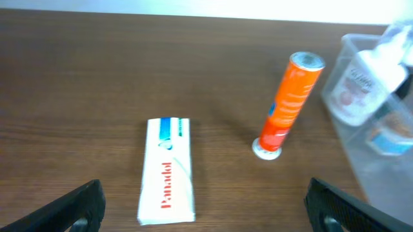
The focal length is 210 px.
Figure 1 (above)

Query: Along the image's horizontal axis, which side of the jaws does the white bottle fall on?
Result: right
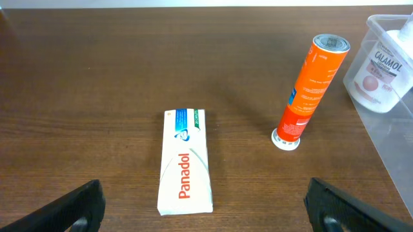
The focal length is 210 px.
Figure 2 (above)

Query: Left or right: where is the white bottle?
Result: right
